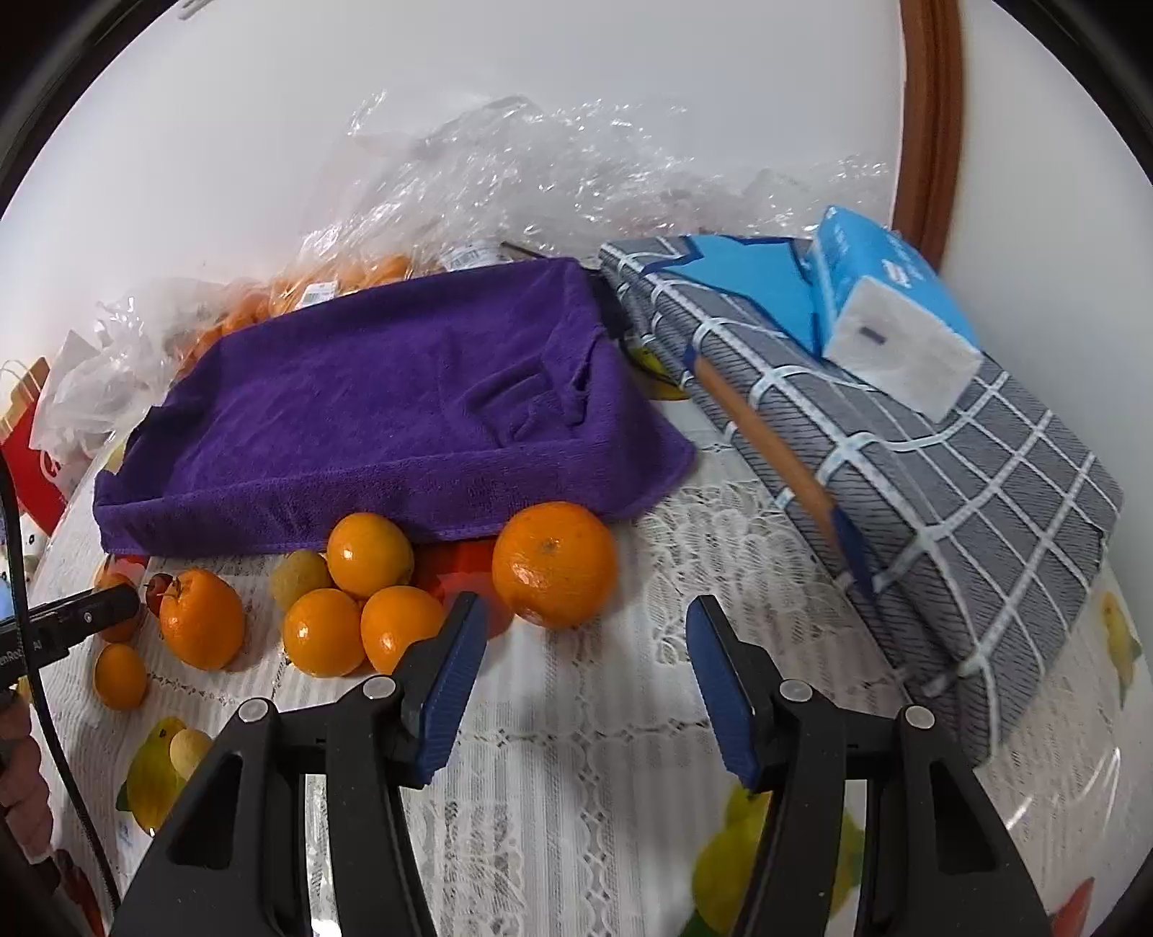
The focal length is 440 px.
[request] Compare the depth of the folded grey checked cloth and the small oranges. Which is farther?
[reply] The more distant is the folded grey checked cloth.
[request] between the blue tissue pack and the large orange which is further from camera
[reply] The blue tissue pack.
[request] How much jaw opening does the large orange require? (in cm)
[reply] Around 4.1 cm across.
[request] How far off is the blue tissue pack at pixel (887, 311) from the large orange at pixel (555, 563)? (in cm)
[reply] The distance is about 19.2 cm.
